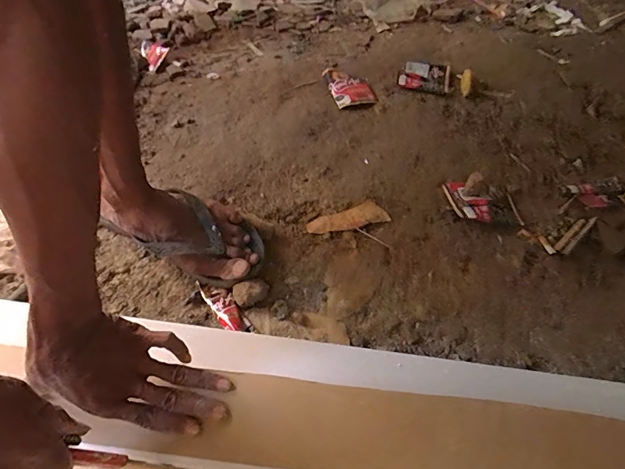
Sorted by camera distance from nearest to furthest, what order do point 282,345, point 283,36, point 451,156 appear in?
point 282,345
point 451,156
point 283,36

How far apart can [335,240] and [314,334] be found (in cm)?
14.5

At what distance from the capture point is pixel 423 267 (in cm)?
56.3

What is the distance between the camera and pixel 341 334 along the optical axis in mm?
507

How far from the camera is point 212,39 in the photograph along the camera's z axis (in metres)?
0.92

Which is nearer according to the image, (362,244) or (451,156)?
(362,244)

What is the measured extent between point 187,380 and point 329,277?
0.22 metres

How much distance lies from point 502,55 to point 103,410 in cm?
90.6

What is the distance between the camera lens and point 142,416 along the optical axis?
0.39 metres

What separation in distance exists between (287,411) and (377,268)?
229 mm

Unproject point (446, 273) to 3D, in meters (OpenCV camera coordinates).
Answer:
(0.181, 0.053, 0.558)

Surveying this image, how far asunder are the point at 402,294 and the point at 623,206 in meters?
0.38

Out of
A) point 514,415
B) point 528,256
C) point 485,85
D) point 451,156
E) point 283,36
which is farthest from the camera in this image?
point 283,36

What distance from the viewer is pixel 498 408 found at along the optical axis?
39.8cm

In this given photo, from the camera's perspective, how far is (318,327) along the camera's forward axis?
1.684ft

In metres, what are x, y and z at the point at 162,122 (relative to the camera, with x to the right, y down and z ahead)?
(-0.262, -0.195, 0.727)

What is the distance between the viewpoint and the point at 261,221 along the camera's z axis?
1.957 feet

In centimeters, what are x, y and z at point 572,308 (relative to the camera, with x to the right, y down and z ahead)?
(33.5, 9.5, 53.4)

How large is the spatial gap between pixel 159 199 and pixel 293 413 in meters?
0.30

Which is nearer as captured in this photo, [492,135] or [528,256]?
[528,256]

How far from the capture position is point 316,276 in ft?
1.83

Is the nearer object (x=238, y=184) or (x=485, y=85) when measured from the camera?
(x=238, y=184)

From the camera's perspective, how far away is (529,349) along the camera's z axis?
0.50 m
